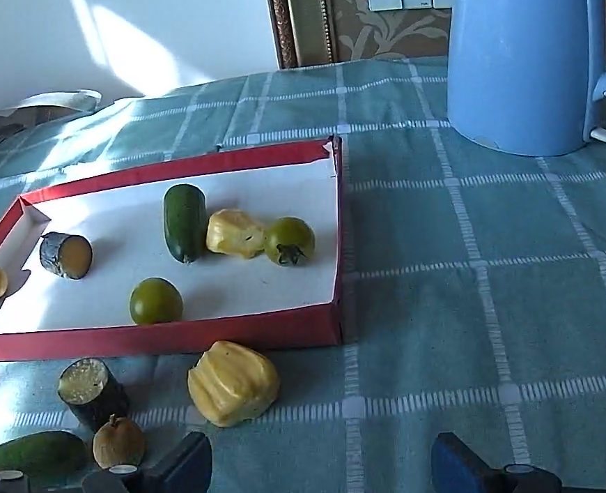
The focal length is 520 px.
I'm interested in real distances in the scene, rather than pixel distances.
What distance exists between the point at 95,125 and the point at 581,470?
63.9 cm

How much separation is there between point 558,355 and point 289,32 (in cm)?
55.9

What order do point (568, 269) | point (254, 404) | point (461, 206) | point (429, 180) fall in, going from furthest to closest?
1. point (429, 180)
2. point (461, 206)
3. point (568, 269)
4. point (254, 404)

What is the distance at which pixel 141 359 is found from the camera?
32.1 centimetres

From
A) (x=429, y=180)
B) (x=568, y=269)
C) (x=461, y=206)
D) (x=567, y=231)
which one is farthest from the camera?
(x=429, y=180)

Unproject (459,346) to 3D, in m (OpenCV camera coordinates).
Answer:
(0.092, 0.057, 0.294)

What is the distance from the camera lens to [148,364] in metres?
0.32

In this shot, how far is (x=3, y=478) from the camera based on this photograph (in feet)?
0.26

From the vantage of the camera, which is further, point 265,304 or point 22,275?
point 22,275

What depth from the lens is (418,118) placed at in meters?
0.51

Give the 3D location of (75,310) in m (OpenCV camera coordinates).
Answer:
(-0.171, 0.044, 0.364)

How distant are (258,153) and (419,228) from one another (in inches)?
5.92

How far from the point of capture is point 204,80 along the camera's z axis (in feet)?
2.69

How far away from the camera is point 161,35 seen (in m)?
0.77

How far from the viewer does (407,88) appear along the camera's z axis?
559 mm

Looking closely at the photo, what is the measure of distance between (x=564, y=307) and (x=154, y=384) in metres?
0.27

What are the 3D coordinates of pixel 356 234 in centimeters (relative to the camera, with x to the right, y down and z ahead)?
(4.0, -0.9, 38.5)

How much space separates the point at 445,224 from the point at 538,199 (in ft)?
0.28

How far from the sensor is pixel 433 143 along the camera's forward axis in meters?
0.47

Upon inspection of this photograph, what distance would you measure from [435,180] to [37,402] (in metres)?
0.35

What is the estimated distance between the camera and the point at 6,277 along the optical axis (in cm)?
41.4

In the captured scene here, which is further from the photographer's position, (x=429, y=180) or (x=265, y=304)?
(x=429, y=180)

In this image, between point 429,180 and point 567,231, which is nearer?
point 567,231
